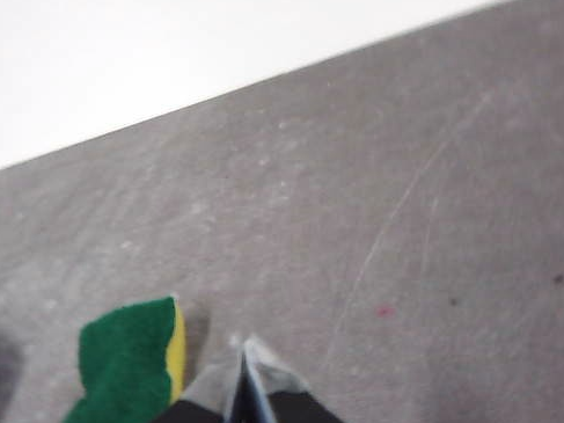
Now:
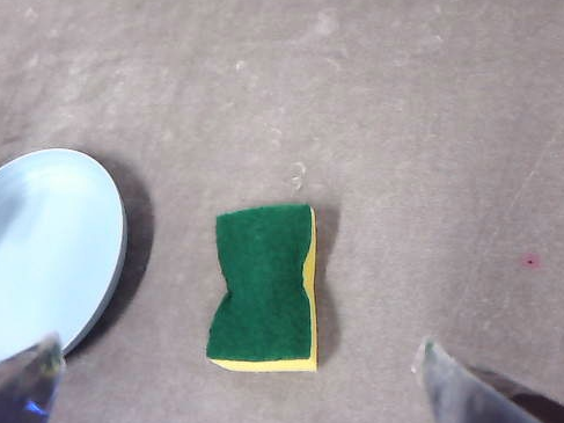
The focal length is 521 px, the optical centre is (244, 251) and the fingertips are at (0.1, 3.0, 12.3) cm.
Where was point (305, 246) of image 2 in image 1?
[167, 331]
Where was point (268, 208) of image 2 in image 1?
[130, 306]
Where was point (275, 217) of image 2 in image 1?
[137, 311]
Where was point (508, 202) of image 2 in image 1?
[356, 276]
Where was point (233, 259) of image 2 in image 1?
[92, 355]
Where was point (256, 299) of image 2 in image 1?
[112, 382]
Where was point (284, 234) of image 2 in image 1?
[146, 324]
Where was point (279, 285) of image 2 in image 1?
[139, 367]
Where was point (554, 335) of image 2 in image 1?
[420, 361]
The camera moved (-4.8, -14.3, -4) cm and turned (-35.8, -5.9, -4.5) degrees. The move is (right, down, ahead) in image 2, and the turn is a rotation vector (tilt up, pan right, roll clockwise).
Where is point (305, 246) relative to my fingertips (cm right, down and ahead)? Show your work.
Same point in image 1: (167, 331)
Lens distortion: small
With the camera's turn undone = (167, 331) rotated by (35.8, 5.9, 4.5) degrees = (225, -19)
Shift in y = -19 - 246 = -265 px
Pixels from centre = -19 - 251 = -270 px
Depth = (focal length * move down - pixels from centre * move ahead) / shift = (521 * (-14.3) - (-270) * (-4)) / (-265) = (-7450.3 - 1080) / (-265) = -8530.3 / (-265) = 32.2 cm
Right of the camera = (x - centre x) * depth / focal length = (305 - 244) * 32.2 / 521 = 3.8 cm
Down from the camera = (y - centre y) * depth / focal length = (246 - 251) * 32.2 / 521 = -0.3 cm
From the fingertips = (right, down, depth) - fingertips = (3.8, -0.3, 32.2) - (0.1, 3.0, 12.3) = (3.7, -3.3, 19.9) cm
Between the fingers? no
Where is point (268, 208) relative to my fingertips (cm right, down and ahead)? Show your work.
Same point in image 1: (130, 306)
Lens distortion: small
With the camera's turn undone = (130, 306) rotated by (35.8, 5.9, 4.5) degrees = (184, -54)
Shift in y = -54 - 208 = -262 px
Pixels from centre = -54 - 251 = -305 px
Depth = (focal length * move down - pixels from centre * move ahead) / shift = (521 * (-14.3) - (-305) * (-4)) / (-262) = (-7450.3 - 1220) / (-262) = -8670.3 / (-262) = 33.1 cm
Right of the camera = (x - centre x) * depth / focal length = (268 - 244) * 33.1 / 521 = 1.5 cm
Down from the camera = (y - centre y) * depth / focal length = (208 - 251) * 33.1 / 521 = -2.7 cm
From the fingertips = (right, down, depth) - fingertips = (1.5, -2.7, 33.1) - (0.1, 3.0, 12.3) = (1.4, -5.7, 20.8) cm
Between the fingers? no
